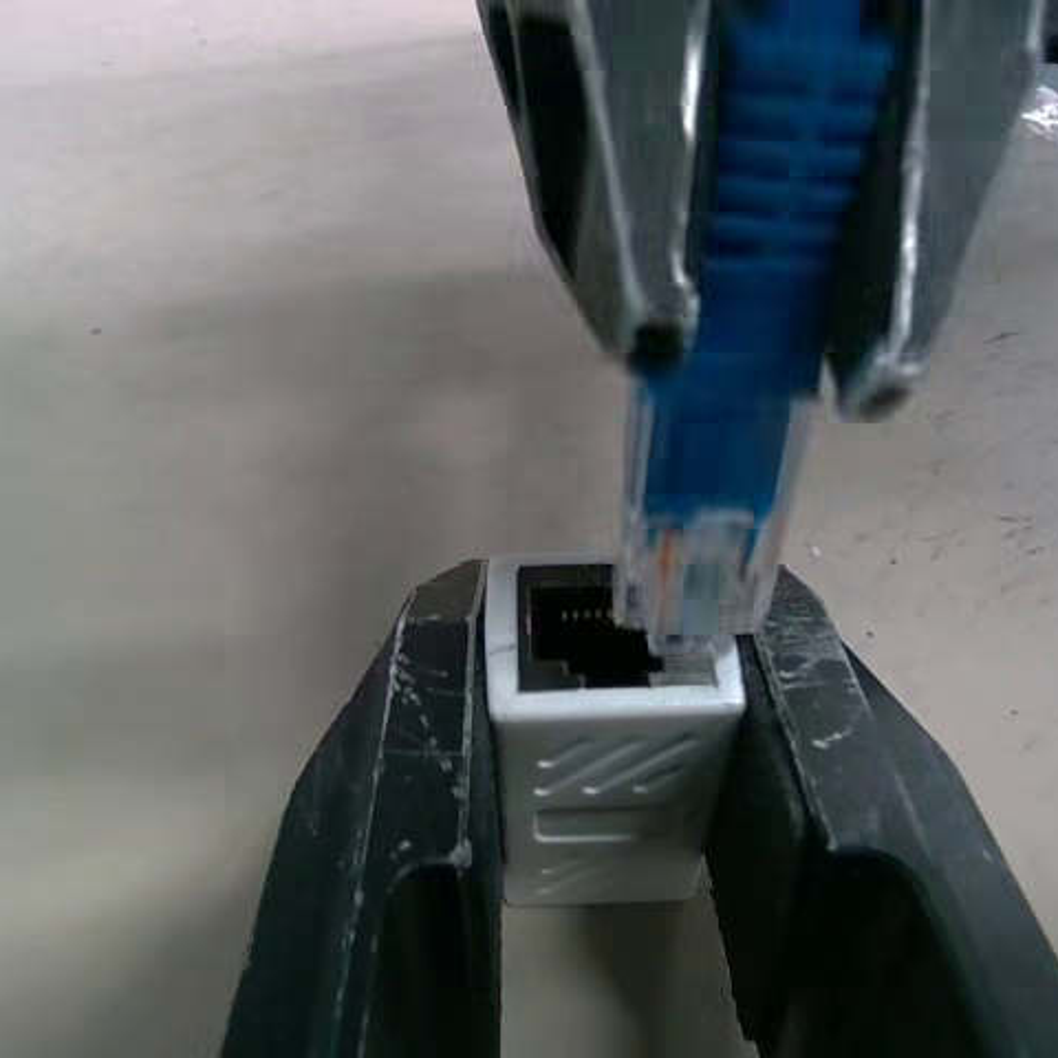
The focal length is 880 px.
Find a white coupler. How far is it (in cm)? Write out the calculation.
Pixel: (605, 750)
Edges: (492, 731), (735, 731)
Apparent size = 735 - 492 = 243 px
True size ≈ 1.9 cm
Depth = focal length * true size / apparent size = 880 * 1.9 / 243 = 6.9 cm
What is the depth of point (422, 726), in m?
0.065
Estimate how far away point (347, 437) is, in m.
0.128
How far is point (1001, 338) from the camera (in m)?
0.140
